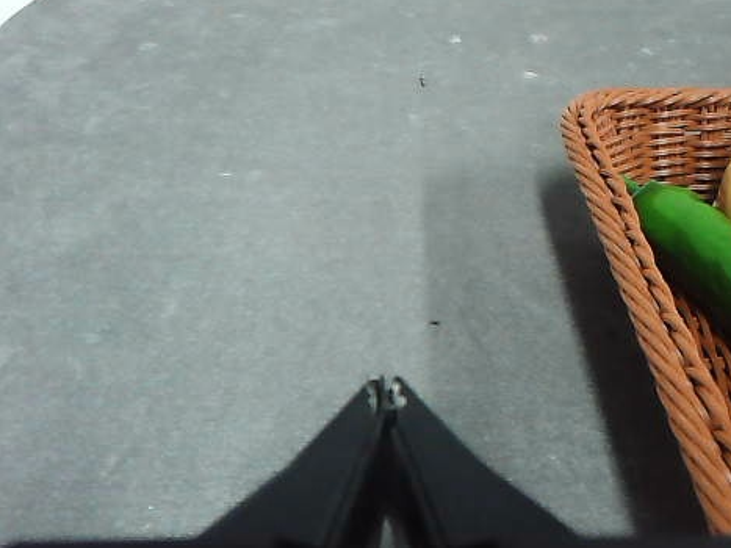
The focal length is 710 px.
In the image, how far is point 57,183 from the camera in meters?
0.388

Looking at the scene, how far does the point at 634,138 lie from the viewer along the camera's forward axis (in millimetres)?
324

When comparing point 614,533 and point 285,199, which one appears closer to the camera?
point 614,533

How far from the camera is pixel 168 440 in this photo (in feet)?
0.834

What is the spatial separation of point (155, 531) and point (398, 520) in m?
0.136

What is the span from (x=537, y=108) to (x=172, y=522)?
336 millimetres

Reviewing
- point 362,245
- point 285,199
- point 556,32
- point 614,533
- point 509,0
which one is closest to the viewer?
point 614,533

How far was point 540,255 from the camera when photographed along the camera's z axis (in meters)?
0.333

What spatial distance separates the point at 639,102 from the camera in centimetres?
32.0

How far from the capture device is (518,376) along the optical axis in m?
0.275

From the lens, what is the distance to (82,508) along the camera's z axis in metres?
0.235

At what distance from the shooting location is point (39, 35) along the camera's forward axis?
0.562 meters

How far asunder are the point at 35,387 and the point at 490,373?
0.174m

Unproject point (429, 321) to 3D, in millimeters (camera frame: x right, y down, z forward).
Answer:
(27, 20, 299)

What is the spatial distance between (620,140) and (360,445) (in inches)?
10.23

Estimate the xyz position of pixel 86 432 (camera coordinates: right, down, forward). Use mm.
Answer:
(-99, 56, 258)

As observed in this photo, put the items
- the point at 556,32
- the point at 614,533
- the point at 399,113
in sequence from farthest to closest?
the point at 556,32
the point at 399,113
the point at 614,533

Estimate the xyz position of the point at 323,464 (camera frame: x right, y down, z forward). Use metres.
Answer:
(-0.006, 0.026, 0.096)

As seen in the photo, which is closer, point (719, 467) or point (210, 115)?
point (719, 467)

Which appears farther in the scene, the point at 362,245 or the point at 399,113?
the point at 399,113

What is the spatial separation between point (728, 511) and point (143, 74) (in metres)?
0.455

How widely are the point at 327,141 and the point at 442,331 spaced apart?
17.1cm

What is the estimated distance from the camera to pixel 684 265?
28.3cm
